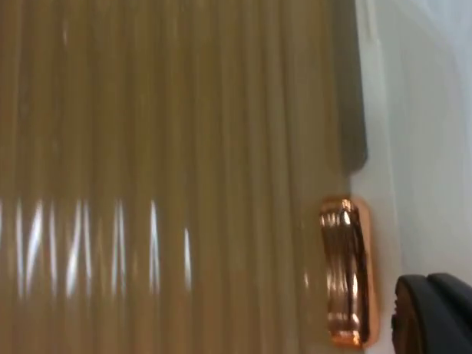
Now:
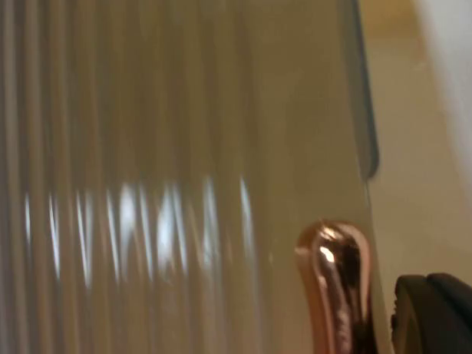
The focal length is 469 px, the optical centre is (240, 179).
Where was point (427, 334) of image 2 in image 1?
on the gripper
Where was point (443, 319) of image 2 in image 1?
on the gripper
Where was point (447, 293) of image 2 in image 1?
on the gripper
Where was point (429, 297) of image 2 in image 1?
on the gripper
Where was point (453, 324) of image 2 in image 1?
on the gripper
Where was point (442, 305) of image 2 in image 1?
on the gripper
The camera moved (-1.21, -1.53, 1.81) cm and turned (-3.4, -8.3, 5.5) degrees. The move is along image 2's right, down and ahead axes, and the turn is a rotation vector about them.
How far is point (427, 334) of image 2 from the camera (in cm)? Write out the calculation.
Same point in image 1: it moves with the camera, so can't triangulate
Estimated depth ≈ 9.0 cm
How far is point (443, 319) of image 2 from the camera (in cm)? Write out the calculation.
Same point in image 1: it moves with the camera, so can't triangulate
Estimated depth ≈ 9.2 cm
